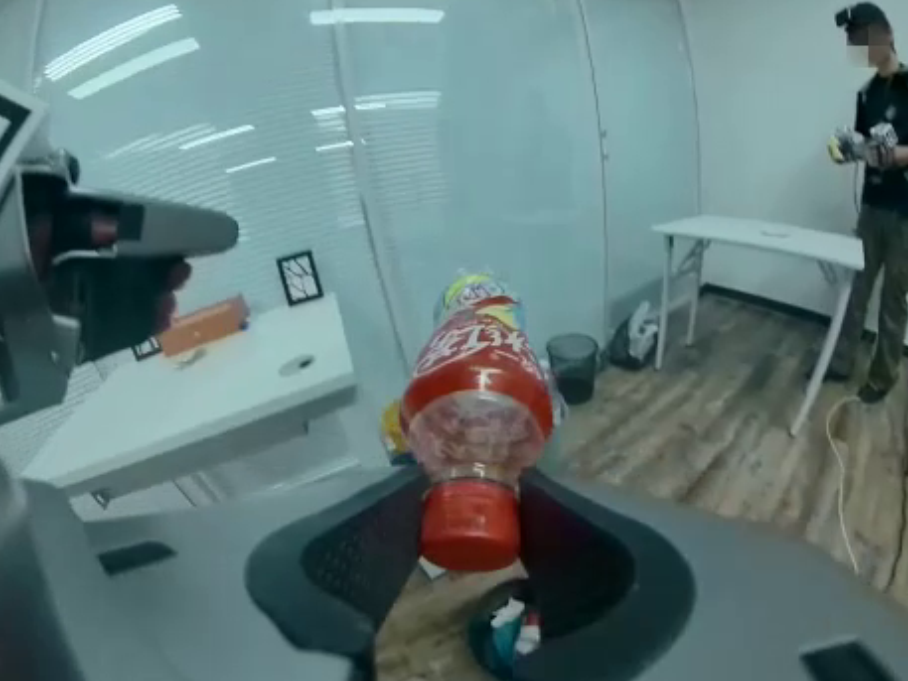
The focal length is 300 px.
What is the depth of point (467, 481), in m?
0.097
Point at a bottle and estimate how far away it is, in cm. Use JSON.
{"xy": [477, 400], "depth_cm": 10.8}
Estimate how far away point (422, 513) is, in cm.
9.6
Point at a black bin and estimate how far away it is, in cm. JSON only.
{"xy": [575, 354], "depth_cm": 136.8}
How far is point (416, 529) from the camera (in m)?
0.094
